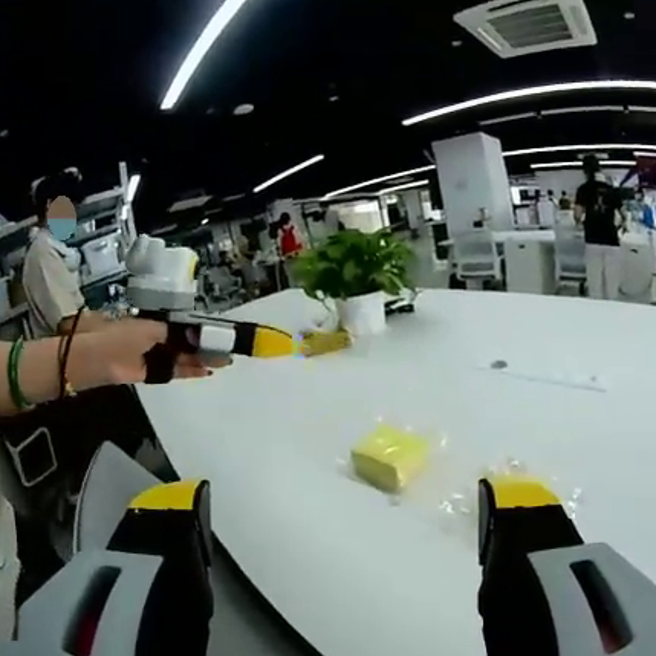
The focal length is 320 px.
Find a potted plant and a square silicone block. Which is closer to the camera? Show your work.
Potted plant: at (360, 266), depth: about 88.7 cm
Square silicone block: at (390, 454), depth: about 40.1 cm
Comparison: 40.1 < 88.7
Closer: square silicone block
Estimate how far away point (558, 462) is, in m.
0.344
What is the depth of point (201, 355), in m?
0.316
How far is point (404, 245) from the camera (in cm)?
90.4
